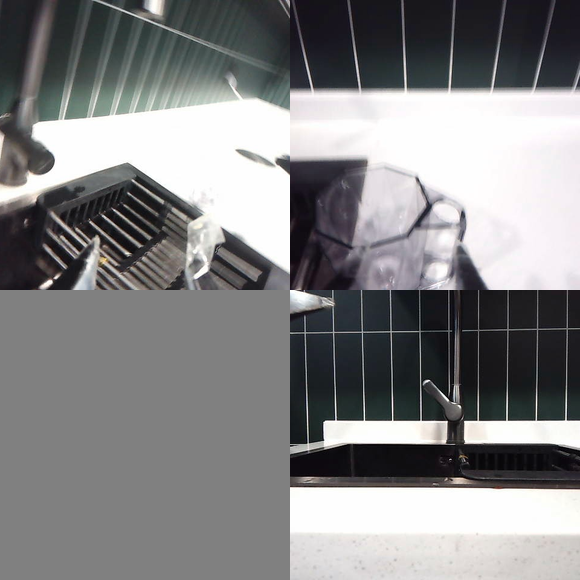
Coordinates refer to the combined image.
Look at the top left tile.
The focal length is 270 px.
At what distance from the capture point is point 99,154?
0.627m

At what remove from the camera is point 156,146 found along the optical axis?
2.525ft

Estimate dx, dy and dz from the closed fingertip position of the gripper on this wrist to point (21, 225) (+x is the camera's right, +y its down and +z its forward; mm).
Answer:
(-178, 79, 323)

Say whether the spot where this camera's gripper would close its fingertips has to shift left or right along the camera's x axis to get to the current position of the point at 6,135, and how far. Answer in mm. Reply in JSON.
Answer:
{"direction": "left", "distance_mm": 160}

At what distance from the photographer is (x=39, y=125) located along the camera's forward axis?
54.3cm

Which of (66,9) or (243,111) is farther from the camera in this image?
(243,111)

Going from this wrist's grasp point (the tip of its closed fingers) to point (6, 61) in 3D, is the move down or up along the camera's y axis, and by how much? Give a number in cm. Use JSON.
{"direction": "up", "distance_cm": 16.7}

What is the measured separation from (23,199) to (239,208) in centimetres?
42.4

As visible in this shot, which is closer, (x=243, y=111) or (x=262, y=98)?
(x=243, y=111)

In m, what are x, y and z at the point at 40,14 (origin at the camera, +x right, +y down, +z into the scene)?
(-0.129, -0.162, 0.355)

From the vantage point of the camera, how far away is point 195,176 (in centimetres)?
67.2

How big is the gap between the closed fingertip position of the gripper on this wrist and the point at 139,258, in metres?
0.408

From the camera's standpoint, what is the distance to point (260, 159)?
3.073 ft

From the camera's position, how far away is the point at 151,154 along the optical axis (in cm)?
71.3

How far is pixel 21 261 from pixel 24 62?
11.90 inches

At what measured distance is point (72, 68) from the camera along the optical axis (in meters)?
0.544

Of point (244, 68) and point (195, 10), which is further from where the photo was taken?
point (244, 68)

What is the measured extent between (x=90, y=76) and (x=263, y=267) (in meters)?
0.489

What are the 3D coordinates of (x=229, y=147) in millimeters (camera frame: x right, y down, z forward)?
(302, 10, 965)

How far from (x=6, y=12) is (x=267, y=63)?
5.129 feet

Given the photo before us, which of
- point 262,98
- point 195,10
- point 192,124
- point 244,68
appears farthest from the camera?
point 262,98

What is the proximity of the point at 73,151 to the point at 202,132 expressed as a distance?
0.570 m

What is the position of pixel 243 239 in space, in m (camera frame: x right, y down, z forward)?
(0.179, 0.171, 0.489)

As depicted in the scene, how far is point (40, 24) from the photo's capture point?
362 millimetres

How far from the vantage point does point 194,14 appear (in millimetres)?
771

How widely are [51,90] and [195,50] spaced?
0.527 m

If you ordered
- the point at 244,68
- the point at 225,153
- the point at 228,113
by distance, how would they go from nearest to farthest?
1. the point at 225,153
2. the point at 244,68
3. the point at 228,113
